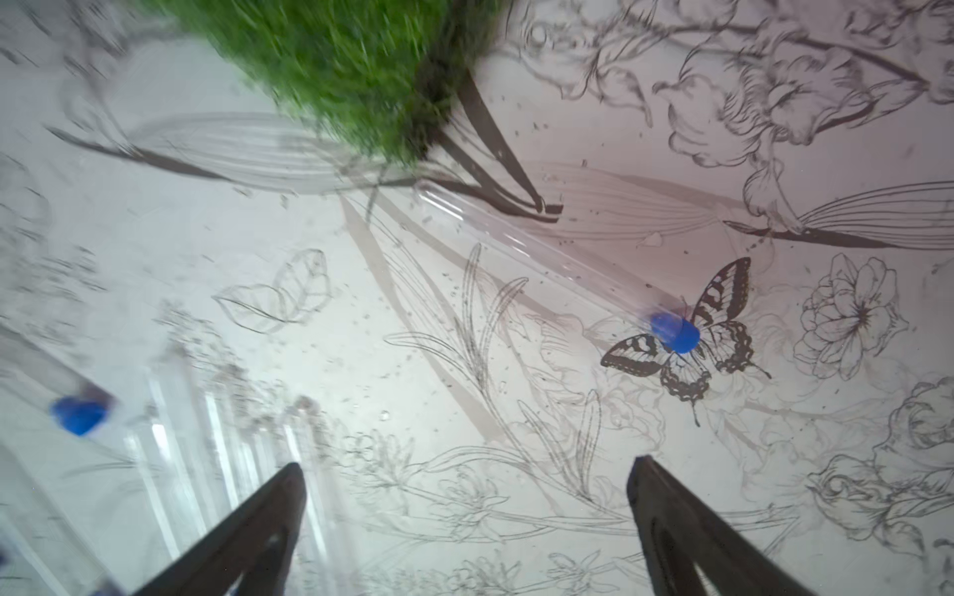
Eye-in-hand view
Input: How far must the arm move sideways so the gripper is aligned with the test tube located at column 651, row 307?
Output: 0.098m right
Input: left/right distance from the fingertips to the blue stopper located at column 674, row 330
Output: 0.103m right
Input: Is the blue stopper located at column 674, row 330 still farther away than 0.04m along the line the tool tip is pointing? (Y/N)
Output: Y
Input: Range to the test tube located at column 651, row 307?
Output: ~0.182m
